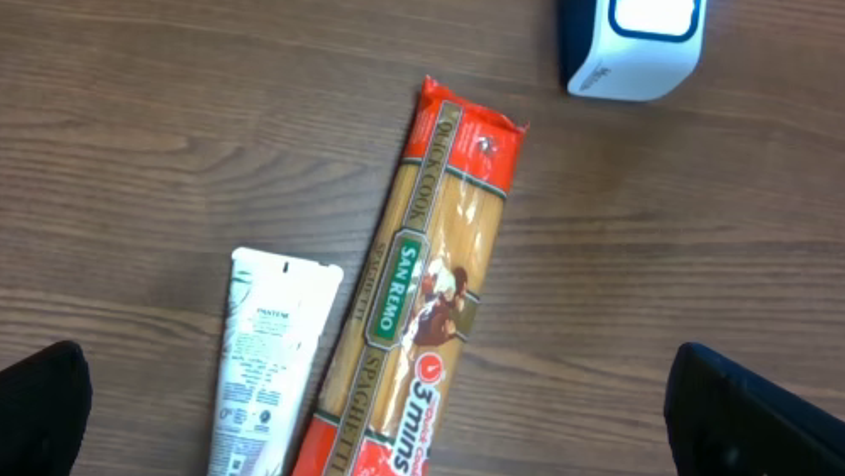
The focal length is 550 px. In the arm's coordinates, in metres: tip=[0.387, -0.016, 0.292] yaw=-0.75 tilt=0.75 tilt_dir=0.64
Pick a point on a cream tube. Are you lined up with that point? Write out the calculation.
Cream tube: at (283, 288)
Going straight down, the gripper lands at: (299, 345)
Error right in the image ≈ -0.011 m
Error up in the image ≈ 0.036 m
Image right, in the arm's axes = (cos(yaw), sin(yaw)) = (cos(-0.75), sin(-0.75)) = (0.732, -0.682)
Image up, in the arm's axes = (-sin(yaw), cos(yaw)) = (0.682, 0.732)
Move = error right × image right + error up × image up = -0.011 × (0.732, -0.682) + 0.036 × (0.682, 0.732) = (0.017, 0.034) m
Target = tip + move = (0.387, -0.016) + (0.017, 0.034) = (0.404, 0.018) m
Length of the move = √(0.017² + 0.034²) = 0.038 m
Lined up (within 0.02 m)? 0.038 ≥ 0.02, so no
